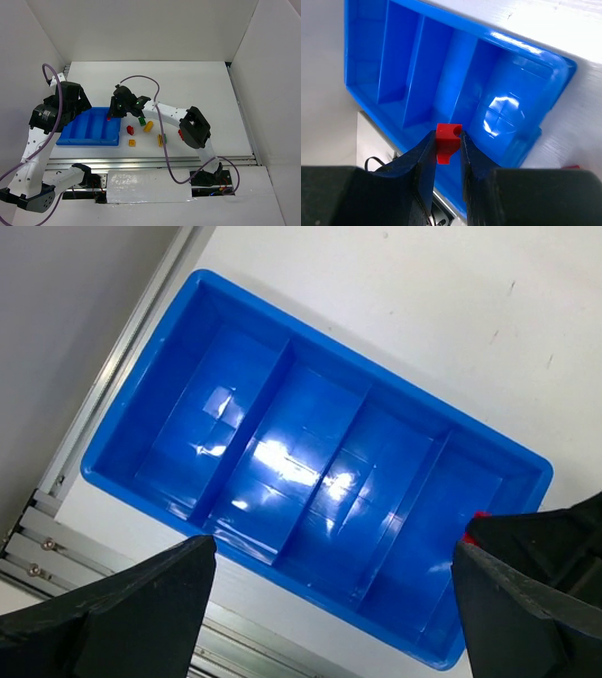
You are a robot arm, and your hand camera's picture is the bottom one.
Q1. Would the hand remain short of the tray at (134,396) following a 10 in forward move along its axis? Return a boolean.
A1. false

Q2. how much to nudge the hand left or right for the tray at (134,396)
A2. Something like 17.0 cm left.

